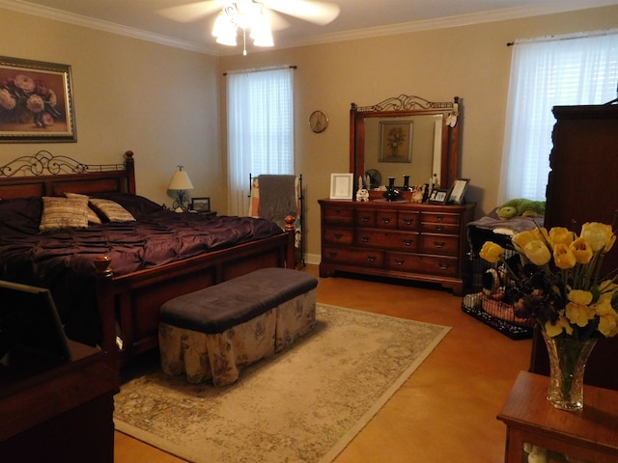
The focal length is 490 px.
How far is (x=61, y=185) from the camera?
4469 millimetres

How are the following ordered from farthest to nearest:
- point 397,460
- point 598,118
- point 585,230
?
1. point 397,460
2. point 598,118
3. point 585,230

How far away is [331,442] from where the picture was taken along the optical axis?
2.31 metres

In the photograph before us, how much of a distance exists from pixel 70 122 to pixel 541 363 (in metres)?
4.41

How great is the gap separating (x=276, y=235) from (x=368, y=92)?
2135mm

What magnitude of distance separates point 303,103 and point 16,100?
2.87 meters

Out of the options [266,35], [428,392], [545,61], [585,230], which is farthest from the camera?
[545,61]

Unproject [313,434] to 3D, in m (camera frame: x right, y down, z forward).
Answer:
(0.02, 0.99, 2.37)

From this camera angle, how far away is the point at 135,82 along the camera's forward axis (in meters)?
5.17

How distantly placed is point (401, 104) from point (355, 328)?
2.52 meters

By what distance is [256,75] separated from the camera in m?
5.87

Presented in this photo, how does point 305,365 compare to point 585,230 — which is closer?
point 585,230

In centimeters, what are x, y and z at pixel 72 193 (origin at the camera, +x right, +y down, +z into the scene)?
(-218, -35, 450)

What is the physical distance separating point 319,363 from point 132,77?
371 cm

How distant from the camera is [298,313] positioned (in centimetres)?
346

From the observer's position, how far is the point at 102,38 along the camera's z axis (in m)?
4.81

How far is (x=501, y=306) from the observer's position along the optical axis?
3850 mm

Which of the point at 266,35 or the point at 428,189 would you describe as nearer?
the point at 266,35

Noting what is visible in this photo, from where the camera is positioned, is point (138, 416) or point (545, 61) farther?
point (545, 61)

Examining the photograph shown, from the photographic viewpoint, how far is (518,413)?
4.63ft

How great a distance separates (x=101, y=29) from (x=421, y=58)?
3181 mm

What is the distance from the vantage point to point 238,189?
246 inches

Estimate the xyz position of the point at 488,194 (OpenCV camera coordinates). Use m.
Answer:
(1.75, -0.36, 4.77)
